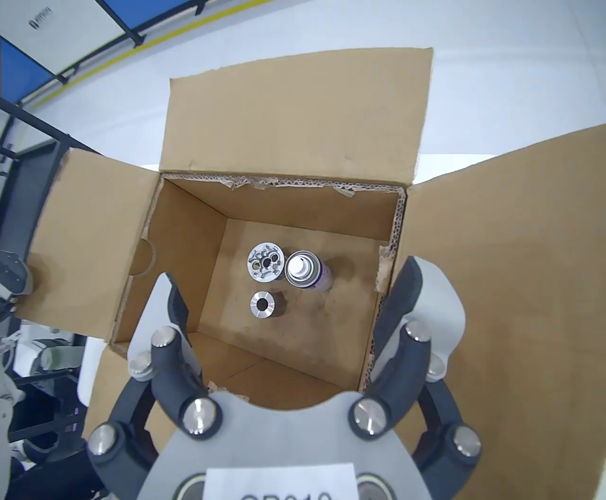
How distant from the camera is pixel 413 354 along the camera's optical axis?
69 millimetres

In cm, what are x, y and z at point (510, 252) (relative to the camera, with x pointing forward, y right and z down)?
(11.8, 11.4, -0.1)

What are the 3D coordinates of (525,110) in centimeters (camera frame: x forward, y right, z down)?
(87.4, 96.9, -61.7)

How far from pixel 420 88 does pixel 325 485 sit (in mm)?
251

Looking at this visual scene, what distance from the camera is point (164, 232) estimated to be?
31.2 cm

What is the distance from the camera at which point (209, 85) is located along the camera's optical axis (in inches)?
10.29

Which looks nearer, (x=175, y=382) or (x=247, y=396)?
(x=175, y=382)

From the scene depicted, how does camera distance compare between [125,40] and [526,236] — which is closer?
[526,236]

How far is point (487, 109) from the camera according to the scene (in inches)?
36.37

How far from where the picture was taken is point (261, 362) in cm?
33.5

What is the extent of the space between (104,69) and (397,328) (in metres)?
3.229

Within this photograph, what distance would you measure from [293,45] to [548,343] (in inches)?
71.59

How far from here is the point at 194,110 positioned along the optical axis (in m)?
0.270

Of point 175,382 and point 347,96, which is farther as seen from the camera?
point 347,96

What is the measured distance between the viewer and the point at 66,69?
212.6 centimetres

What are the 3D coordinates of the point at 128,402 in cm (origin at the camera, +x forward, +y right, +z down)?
(7.1, -5.4, 4.7)

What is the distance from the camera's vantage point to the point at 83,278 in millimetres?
273

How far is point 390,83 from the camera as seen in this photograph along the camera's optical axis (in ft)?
0.622

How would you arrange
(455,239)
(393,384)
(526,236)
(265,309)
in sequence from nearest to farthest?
1. (393,384)
2. (526,236)
3. (455,239)
4. (265,309)

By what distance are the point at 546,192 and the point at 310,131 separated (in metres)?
0.178

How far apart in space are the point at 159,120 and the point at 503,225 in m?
2.046

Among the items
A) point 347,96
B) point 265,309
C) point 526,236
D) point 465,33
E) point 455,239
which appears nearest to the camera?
point 526,236

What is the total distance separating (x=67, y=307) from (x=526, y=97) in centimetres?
159.7
